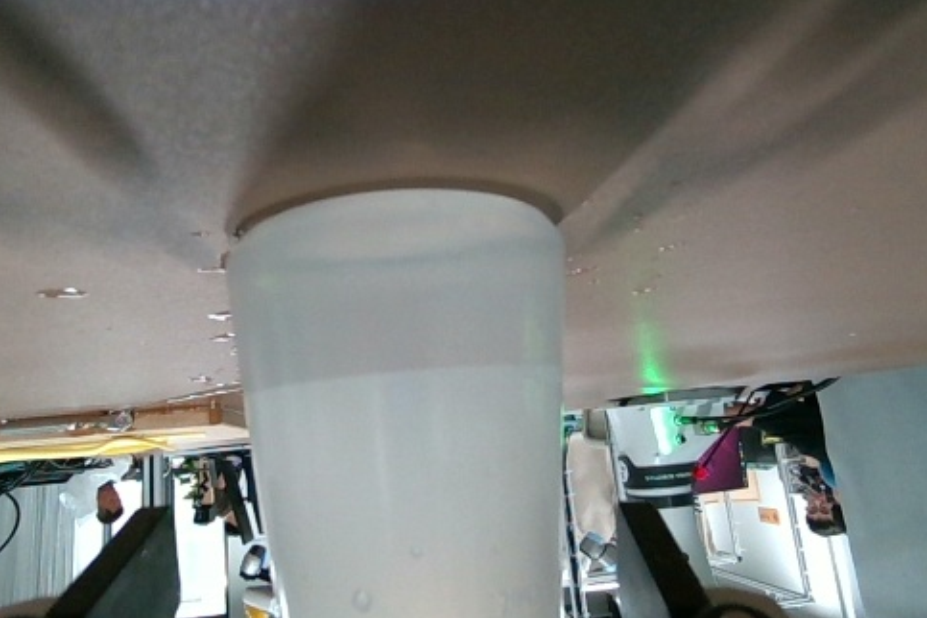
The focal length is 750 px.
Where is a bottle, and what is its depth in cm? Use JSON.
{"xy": [396, 394], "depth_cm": 12.9}
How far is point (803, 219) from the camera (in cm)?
18.5
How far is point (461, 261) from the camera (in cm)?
13.4
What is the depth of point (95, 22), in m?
0.075
